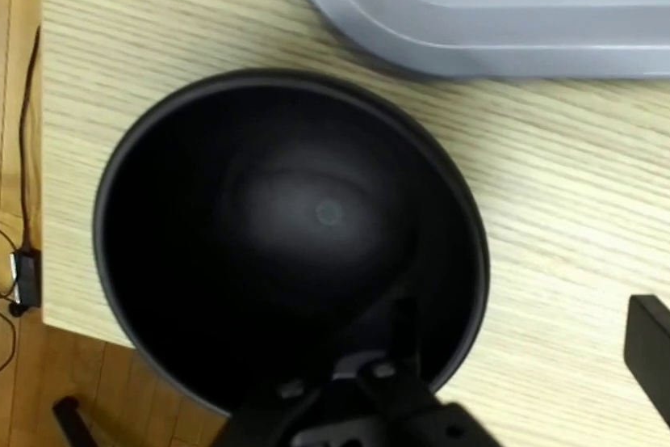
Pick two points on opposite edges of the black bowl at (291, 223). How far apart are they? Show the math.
True span ≈ 11.4 cm
Edges: (96, 257), (477, 214)
Span in the image = sqrt((477 - 96)^2 + (257 - 214)^2) = 383 px
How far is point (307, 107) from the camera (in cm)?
19.0
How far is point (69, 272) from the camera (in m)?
0.26
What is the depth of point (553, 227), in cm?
23.0
